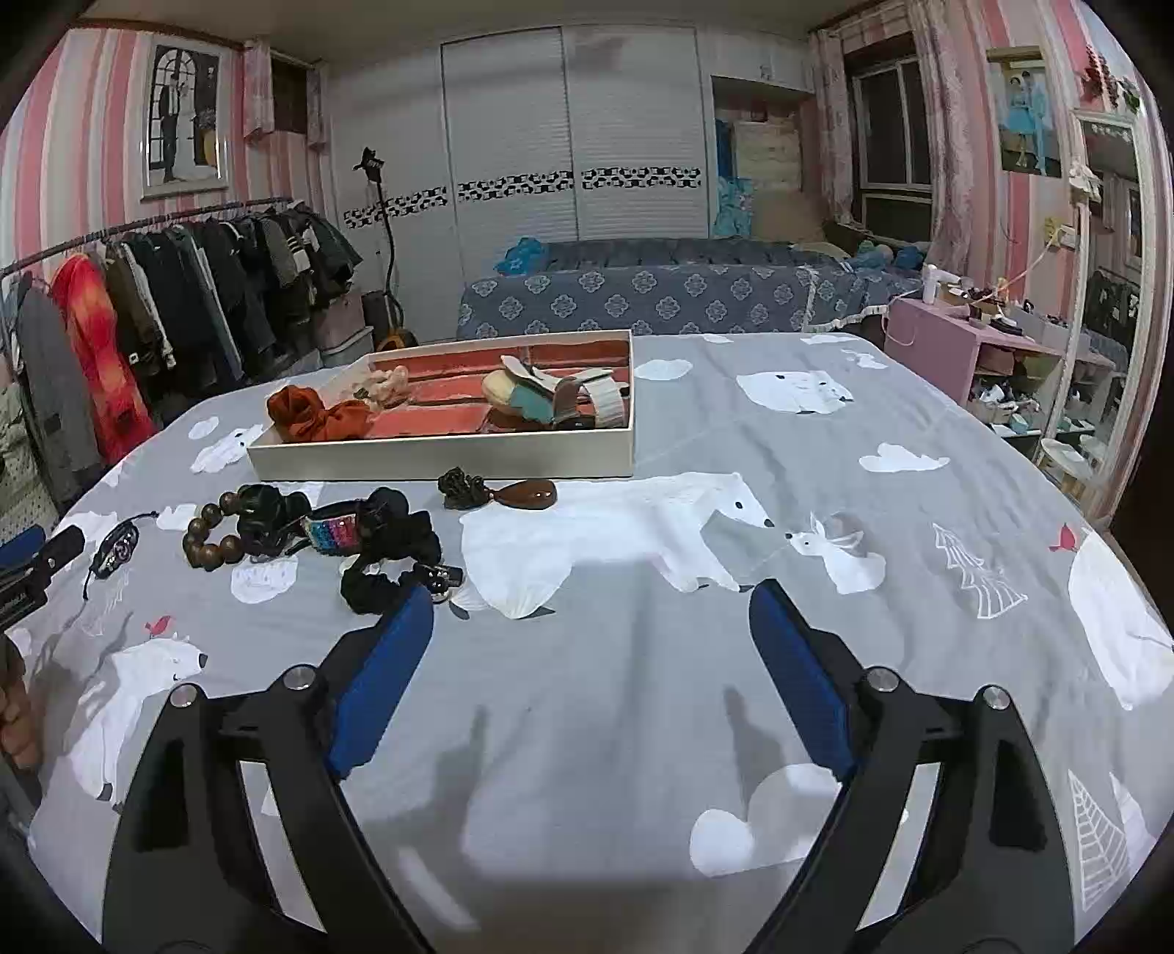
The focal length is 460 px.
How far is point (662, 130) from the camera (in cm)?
265.8
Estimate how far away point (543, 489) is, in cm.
27.9
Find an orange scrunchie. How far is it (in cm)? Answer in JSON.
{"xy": [316, 419], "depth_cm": 34.2}
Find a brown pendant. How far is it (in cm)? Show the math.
Pixel: (525, 496)
Edges: (493, 494), (557, 494)
Size in pixels = 557 - 493 = 64 px
True size ≈ 4.1 cm
Distance from the camera = focal length · true size / size in pixels = 460 · 4.1 / 64 = 29.5 cm
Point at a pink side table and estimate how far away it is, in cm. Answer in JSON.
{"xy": [968, 353], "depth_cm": 106.1}
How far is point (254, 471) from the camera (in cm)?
35.0
